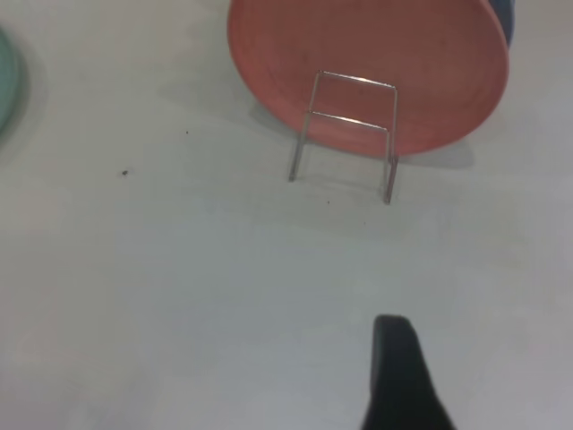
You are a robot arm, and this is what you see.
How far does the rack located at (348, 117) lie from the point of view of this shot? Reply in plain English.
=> The estimated depth of the rack located at (348, 117) from the camera is 462 mm.
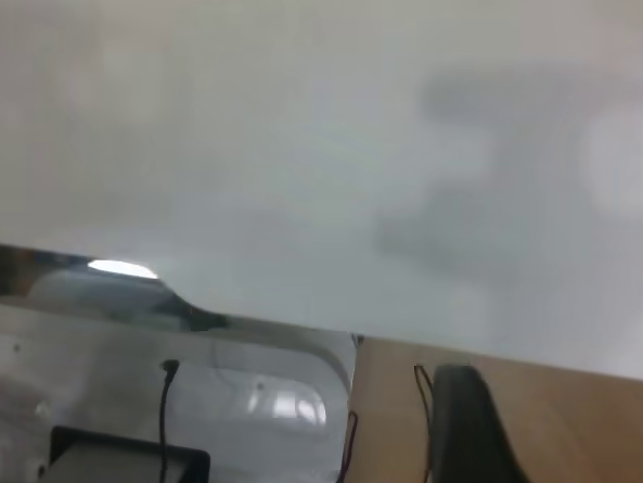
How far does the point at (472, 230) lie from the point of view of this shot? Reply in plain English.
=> The estimated depth of the point at (472, 230) from the camera is 407 mm.
